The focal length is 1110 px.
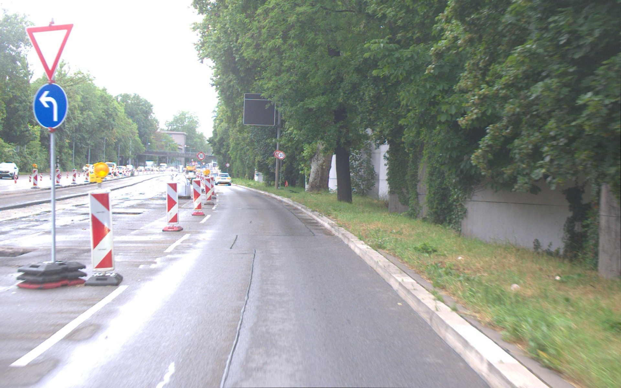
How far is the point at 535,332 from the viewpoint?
29.6 ft

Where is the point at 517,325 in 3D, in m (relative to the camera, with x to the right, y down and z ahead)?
(1.77, 1.14, 9.35)

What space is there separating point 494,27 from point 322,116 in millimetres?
32734

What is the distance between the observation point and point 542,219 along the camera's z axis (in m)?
25.0

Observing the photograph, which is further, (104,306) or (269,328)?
(104,306)

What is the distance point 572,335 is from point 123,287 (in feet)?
26.0

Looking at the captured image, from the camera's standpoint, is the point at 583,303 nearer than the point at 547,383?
No

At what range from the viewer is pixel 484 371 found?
8.40 meters

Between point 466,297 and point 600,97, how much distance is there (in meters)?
2.76

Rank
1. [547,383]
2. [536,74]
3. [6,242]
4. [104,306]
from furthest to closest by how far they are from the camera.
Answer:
1. [6,242]
2. [536,74]
3. [104,306]
4. [547,383]

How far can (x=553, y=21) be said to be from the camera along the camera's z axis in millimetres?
13312

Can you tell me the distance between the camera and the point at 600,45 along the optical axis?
12.2 m

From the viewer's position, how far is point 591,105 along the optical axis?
1222 cm

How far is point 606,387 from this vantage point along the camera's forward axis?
701 cm

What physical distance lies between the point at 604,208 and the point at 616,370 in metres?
14.9

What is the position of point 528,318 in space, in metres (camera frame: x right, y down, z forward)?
(2.04, 1.18, 10.27)

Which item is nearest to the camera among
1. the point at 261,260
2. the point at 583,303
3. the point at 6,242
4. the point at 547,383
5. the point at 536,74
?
the point at 547,383

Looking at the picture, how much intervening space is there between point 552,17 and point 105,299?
6.34 meters

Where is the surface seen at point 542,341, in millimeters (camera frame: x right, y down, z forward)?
(1736, 1115, 8208)

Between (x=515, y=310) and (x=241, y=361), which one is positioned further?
(x=515, y=310)

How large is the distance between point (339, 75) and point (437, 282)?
3486 cm

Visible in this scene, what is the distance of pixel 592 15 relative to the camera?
1275 centimetres

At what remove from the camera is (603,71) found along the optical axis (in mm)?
13116
